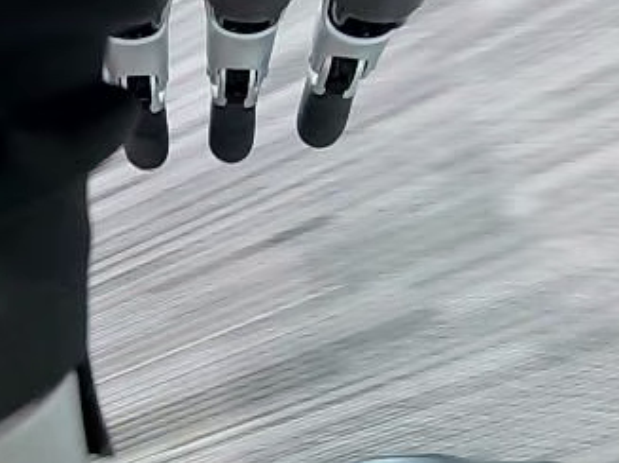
So which is further, pixel (349,67) or pixel (589,6)?
(A) pixel (349,67)
(B) pixel (589,6)
Answer: B
Now find how far pixel (63,331) is from pixel (229,235).
(A) 808 mm
(B) 539 mm
(C) 1210 mm
(D) 360 mm
Answer: B
When you look at this photo, can you tell me which of the two, pixel (63,331) or pixel (536,188), is positioned farther away from the camera that took it?
(A) pixel (536,188)
(B) pixel (63,331)
Answer: A
Compute the depth of pixel (229,235) in camera coordinates.
(A) 597 mm
(B) 273 mm
(C) 125 mm
Answer: A
How far does pixel (565,14) lie from the point of view of this shot?
(A) 579 mm
(B) 927 mm
Answer: A
